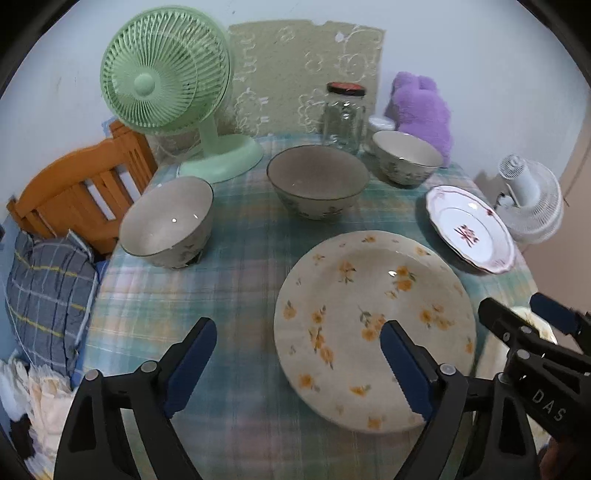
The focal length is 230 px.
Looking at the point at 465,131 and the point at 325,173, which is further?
the point at 465,131

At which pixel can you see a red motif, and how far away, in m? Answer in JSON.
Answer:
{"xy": [467, 232], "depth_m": 0.286}

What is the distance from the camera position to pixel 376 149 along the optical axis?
31.3cm

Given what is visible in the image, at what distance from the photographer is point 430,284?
0.217 m

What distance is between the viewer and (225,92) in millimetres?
230

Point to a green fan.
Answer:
[166,81]

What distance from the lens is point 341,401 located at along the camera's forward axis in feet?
0.485

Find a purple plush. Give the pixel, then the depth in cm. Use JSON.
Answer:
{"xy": [424, 110], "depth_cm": 33.0}

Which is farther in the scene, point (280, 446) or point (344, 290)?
point (344, 290)

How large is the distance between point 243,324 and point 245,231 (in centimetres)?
12.8

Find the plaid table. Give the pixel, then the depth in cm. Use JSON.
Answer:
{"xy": [240, 295], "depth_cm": 23.9}

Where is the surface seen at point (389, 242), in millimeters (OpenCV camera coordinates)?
(102, -17, 238)

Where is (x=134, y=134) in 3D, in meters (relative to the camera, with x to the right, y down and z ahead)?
(-0.378, -0.285, 0.366)

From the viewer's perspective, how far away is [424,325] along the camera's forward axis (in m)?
0.205

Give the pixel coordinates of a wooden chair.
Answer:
(81,192)

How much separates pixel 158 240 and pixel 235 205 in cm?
12.6

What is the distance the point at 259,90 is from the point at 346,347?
1.604 feet

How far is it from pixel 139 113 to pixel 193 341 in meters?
0.313

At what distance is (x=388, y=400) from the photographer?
5.89 inches

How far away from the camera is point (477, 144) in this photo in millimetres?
465

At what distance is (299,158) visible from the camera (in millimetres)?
293

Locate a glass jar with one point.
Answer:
(343,114)
